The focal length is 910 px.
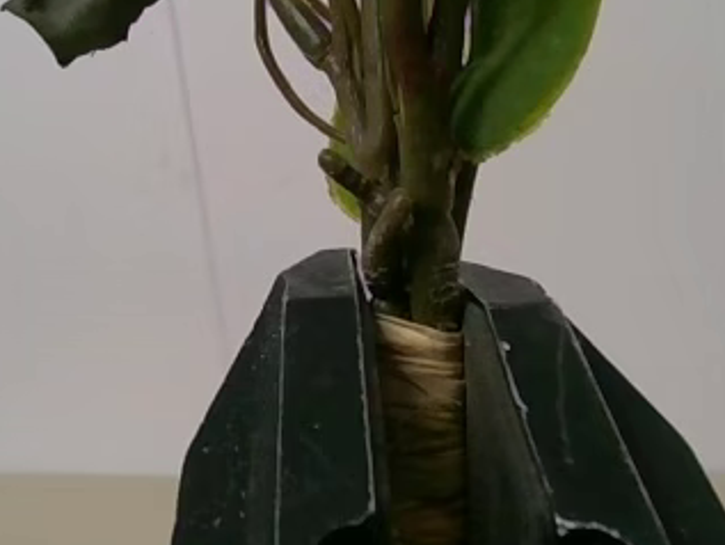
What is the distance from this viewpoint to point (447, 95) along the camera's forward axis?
0.090 metres

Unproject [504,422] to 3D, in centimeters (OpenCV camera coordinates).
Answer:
(1.1, 1.2, 7.3)

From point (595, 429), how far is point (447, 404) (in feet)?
0.062

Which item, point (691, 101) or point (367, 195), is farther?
point (691, 101)

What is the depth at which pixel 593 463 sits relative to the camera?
0.219ft

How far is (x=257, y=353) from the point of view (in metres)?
0.079

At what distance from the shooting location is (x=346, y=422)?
2.67 inches

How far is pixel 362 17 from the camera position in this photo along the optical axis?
3.58 inches

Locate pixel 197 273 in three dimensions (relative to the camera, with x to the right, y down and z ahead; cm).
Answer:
(-13.2, 0.0, 72.6)

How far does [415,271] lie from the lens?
0.093m

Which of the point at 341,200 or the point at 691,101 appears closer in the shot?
the point at 341,200

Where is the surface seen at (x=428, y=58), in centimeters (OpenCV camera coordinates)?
(0.7, -2.1, 8.8)

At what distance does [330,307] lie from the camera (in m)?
0.084

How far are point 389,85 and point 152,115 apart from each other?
2.134ft

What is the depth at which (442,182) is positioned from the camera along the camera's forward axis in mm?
92

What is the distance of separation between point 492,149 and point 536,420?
3.3cm

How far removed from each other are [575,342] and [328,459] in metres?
0.026

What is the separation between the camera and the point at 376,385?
2.84 inches

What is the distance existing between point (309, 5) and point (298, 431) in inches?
2.42
